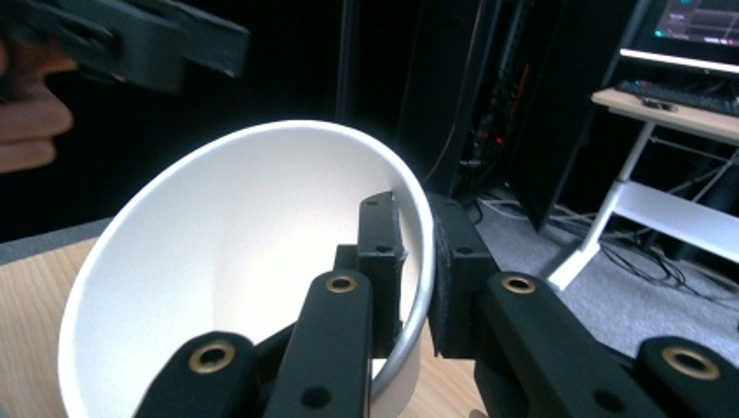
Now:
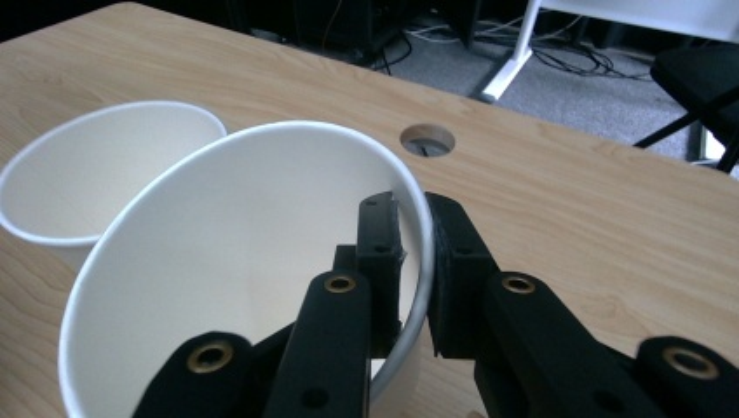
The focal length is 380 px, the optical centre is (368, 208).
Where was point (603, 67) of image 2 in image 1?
[675, 279]
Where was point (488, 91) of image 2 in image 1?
[553, 279]
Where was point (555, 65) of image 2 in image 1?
[622, 265]
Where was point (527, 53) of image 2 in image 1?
[595, 246]
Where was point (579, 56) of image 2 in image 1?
[648, 261]
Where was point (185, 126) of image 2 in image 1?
out of view
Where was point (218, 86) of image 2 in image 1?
hidden
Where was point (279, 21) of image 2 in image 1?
hidden
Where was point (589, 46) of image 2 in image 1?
[660, 253]
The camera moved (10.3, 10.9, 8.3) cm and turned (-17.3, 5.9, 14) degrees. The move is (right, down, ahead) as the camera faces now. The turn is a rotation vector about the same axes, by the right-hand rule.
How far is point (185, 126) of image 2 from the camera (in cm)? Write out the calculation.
Same point in image 1: out of view, so can't triangulate
Depth by eye ~ 19.0 cm
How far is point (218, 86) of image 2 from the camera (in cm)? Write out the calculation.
Same point in image 1: hidden, so can't triangulate
Depth by eye ~ 40.8 cm
